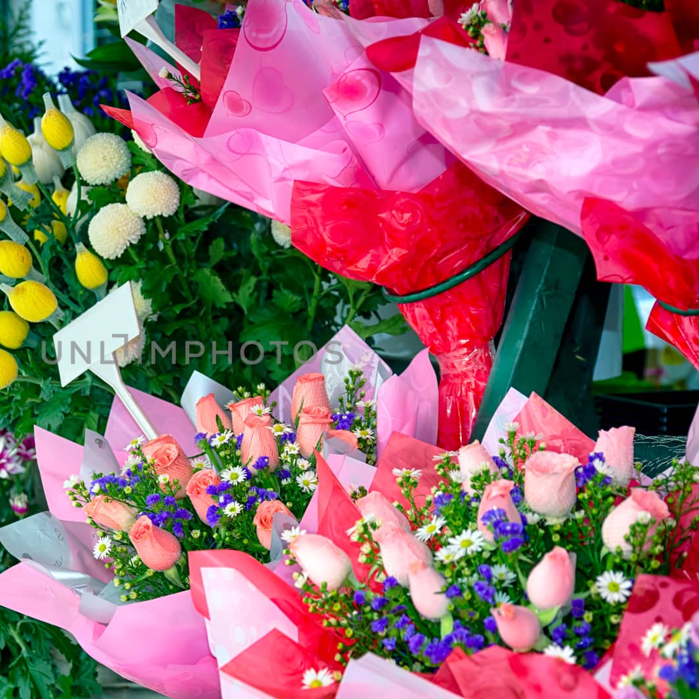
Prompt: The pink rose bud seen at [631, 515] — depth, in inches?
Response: Approx. 36.1 inches

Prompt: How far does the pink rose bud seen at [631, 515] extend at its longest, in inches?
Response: Approx. 1.9 inches

